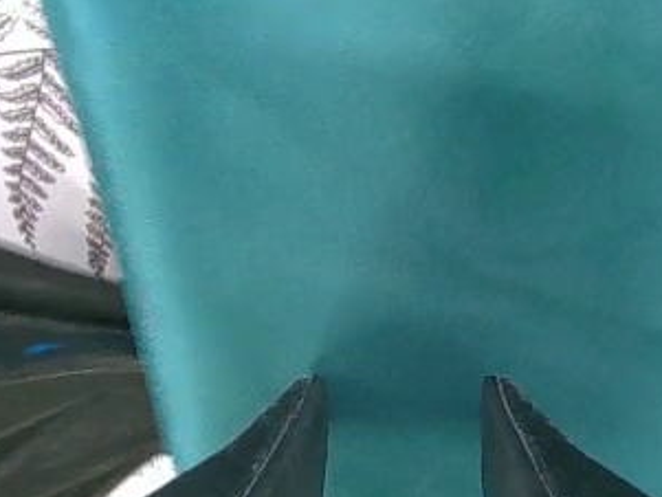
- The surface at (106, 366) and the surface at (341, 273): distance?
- 4.3 cm
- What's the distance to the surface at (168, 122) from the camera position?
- 15.3 cm
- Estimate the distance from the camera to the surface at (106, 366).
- 14.4 cm
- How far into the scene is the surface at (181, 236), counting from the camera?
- 15.6 cm
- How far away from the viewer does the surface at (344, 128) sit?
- 15.0 cm
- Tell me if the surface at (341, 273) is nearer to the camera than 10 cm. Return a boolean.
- false
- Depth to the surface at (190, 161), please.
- 15.4 cm
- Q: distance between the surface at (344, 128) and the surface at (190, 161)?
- 2.8 cm
